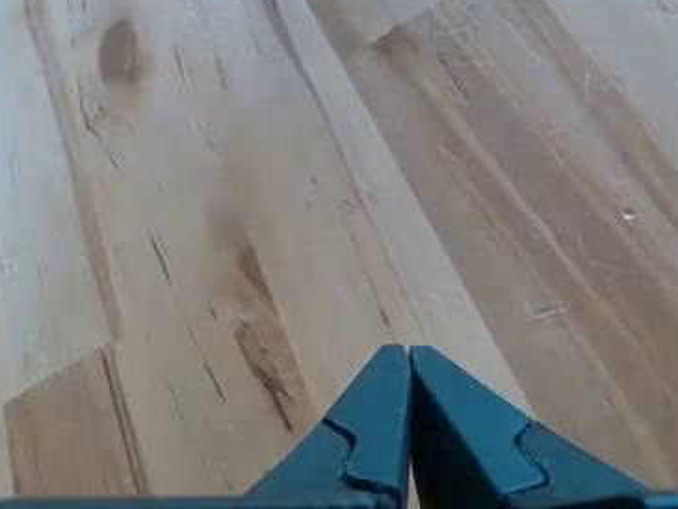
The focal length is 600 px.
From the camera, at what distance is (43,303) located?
181mm

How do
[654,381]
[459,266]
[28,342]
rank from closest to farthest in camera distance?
[654,381]
[459,266]
[28,342]

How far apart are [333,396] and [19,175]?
14.0 centimetres

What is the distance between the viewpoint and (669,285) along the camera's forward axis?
118mm

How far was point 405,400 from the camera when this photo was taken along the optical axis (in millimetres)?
81

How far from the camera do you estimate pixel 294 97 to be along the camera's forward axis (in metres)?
0.173

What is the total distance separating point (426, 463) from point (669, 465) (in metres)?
0.052

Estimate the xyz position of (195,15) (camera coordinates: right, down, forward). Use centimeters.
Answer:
(-4.7, -7.9, 20.2)

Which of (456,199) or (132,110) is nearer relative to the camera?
(456,199)

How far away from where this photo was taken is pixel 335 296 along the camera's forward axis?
0.477ft

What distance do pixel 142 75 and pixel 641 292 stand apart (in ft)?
0.539

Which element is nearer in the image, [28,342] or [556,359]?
[556,359]

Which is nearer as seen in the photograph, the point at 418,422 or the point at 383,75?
the point at 418,422

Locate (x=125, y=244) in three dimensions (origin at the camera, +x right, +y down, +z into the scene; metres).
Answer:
(-0.062, -0.003, 0.177)

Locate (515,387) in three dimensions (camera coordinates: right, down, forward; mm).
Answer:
(36, 27, 122)

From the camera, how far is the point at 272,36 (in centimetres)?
18.5

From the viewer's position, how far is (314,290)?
148mm

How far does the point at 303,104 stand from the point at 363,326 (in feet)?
0.223

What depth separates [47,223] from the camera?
7.59 inches

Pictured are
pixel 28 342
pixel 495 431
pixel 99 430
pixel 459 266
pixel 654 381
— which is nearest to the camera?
pixel 495 431

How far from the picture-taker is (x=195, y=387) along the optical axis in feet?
0.494

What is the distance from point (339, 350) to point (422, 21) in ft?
0.305

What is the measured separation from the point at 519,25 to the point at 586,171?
0.151ft
